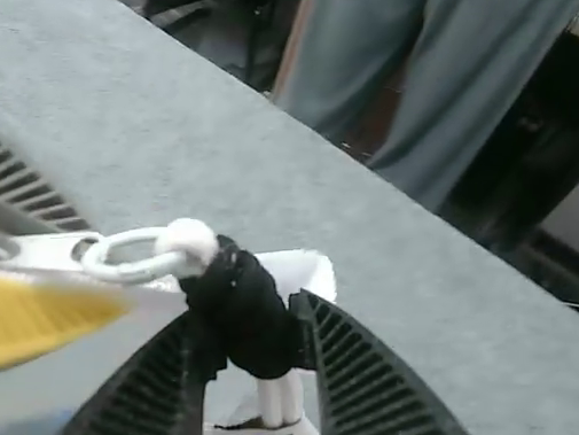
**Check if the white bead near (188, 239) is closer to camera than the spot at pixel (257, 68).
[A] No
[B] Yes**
[B] Yes

